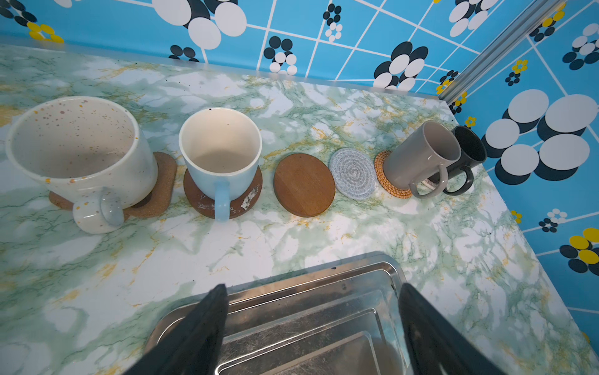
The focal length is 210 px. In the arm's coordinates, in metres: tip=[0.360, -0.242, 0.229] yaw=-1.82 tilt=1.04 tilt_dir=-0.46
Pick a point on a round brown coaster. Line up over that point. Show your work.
Round brown coaster: pixel (304, 182)
Spot straight below the gripper: (253, 305)
Error right in the picture ≈ 0.061 m
Error up in the picture ≈ 0.168 m
Picture right, in the arm's axes = (cos(yaw), sin(yaw)) = (cos(-1.82), sin(-1.82)) = (-0.247, -0.969)
Picture up, in the arm's axes = (-sin(yaw), cos(yaw)) = (0.969, -0.247)
Move = error right × picture right + error up × picture up = 0.061 × (-0.247, -0.969) + 0.168 × (0.969, -0.247) = (0.148, -0.101) m
New position = tip + move = (0.360, -0.242) + (0.148, -0.101) = (0.508, -0.343) m
Distance to move = √(0.148² + (-0.101)²) = 0.179 m
Already lined up (within 0.02 m)? 0.179 ≥ 0.02, so no
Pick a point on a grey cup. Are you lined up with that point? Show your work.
Grey cup: pixel (429, 150)
Spot straight below the gripper: (253, 305)
Error right in the picture ≈ 0.237 m
Error up in the picture ≈ 0.200 m
Picture right, in the arm's axes = (cos(yaw), sin(yaw)) = (cos(-1.82), sin(-1.82)) = (-0.247, -0.969)
Picture up, in the arm's axes = (-sin(yaw), cos(yaw)) = (0.969, -0.247)
Move = error right × picture right + error up × picture up = 0.237 × (-0.247, -0.969) + 0.200 × (0.969, -0.247) = (0.135, -0.279) m
New position = tip + move = (0.360, -0.242) + (0.135, -0.279) = (0.495, -0.521) m
Distance to move = √(0.135² + (-0.279)²) = 0.310 m
Lined up (within 0.02 m)? 0.310 ≥ 0.02, so no
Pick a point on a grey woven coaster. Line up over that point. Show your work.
Grey woven coaster: pixel (350, 164)
Spot straight below the gripper: (253, 305)
Error right in the picture ≈ 0.156 m
Error up in the picture ≈ 0.225 m
Picture right, in the arm's axes = (cos(yaw), sin(yaw)) = (cos(-1.82), sin(-1.82)) = (-0.247, -0.969)
Picture up, in the arm's axes = (-sin(yaw), cos(yaw)) = (0.969, -0.247)
Move = error right × picture right + error up × picture up = 0.156 × (-0.247, -0.969) + 0.225 × (0.969, -0.247) = (0.179, -0.207) m
New position = tip + move = (0.360, -0.242) + (0.179, -0.207) = (0.539, -0.449) m
Distance to move = √(0.179² + (-0.207)²) = 0.274 m
Already lined up (within 0.02 m)? 0.274 ≥ 0.02, so no
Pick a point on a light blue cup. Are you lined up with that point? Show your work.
Light blue cup: pixel (219, 134)
Spot straight below the gripper: (253, 305)
Error right in the picture ≈ -0.076 m
Error up in the picture ≈ 0.172 m
Picture right, in the arm's axes = (cos(yaw), sin(yaw)) = (cos(-1.82), sin(-1.82)) = (-0.247, -0.969)
Picture up, in the arm's axes = (-sin(yaw), cos(yaw)) = (0.969, -0.247)
Move = error right × picture right + error up × picture up = -0.076 × (-0.247, -0.969) + 0.172 × (0.969, -0.247) = (0.185, 0.031) m
New position = tip + move = (0.360, -0.242) + (0.185, 0.031) = (0.545, -0.211) m
Distance to move = √(0.185² + 0.031²) = 0.188 m
Lined up (within 0.02 m)? 0.188 ≥ 0.02, so no
